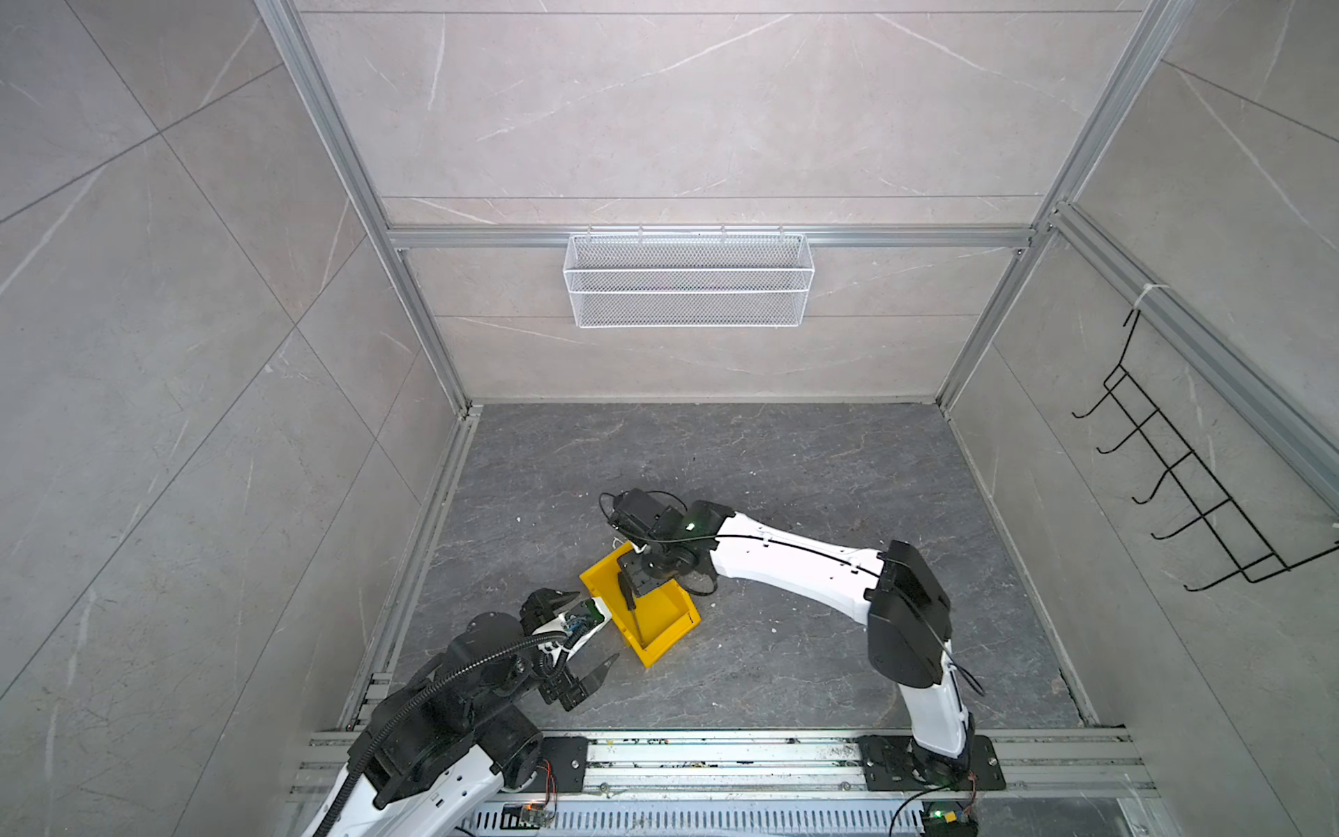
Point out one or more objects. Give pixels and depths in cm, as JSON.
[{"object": "white wire mesh basket", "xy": [768, 276], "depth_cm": 92.5}]
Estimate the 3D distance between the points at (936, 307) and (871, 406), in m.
0.264
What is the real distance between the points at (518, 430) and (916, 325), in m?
0.925
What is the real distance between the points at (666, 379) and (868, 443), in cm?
49.3
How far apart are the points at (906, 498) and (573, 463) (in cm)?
71.6
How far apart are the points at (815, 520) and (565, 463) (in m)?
0.545
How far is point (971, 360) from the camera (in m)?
1.155
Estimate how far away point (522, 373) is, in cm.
120.3
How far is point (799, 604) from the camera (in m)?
0.915
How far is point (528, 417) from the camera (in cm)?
120.7
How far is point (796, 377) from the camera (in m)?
1.225
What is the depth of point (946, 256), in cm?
100.0
